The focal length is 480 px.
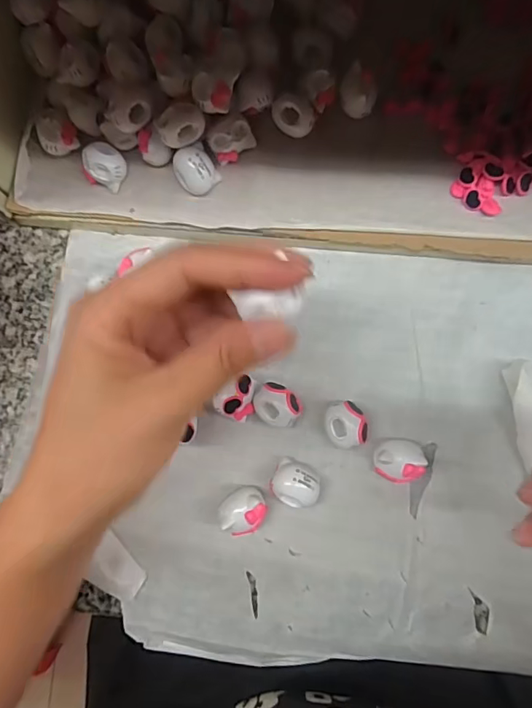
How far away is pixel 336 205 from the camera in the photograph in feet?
0.89

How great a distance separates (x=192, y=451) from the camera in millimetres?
268

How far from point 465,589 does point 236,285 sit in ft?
0.67

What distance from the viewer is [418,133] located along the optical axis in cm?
27.5

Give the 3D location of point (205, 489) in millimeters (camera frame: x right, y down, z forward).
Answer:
(-34, 76, 266)

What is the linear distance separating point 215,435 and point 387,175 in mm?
180

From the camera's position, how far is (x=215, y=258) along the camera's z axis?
0.498 ft

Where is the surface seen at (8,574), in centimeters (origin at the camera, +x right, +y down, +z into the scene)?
(-8.9, 7.7, 16.6)

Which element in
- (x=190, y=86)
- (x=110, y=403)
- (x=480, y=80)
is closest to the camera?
(x=110, y=403)

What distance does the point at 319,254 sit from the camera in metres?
0.28

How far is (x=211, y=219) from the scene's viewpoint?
0.899 ft

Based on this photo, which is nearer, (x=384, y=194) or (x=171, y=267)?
(x=171, y=267)

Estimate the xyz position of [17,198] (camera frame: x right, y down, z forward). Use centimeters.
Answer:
(-14.4, -9.0, 27.5)

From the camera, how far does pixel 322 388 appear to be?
0.27 metres

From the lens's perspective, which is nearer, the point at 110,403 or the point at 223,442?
the point at 110,403

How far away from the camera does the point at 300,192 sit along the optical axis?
0.28 metres

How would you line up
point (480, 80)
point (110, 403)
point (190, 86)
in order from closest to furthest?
point (110, 403) → point (190, 86) → point (480, 80)

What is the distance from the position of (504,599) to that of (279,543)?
4.64 inches

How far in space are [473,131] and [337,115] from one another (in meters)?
0.08

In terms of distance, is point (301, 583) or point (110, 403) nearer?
point (110, 403)

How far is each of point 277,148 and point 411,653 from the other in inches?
11.31

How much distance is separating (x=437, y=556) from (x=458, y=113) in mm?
246

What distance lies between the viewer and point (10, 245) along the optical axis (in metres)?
0.30
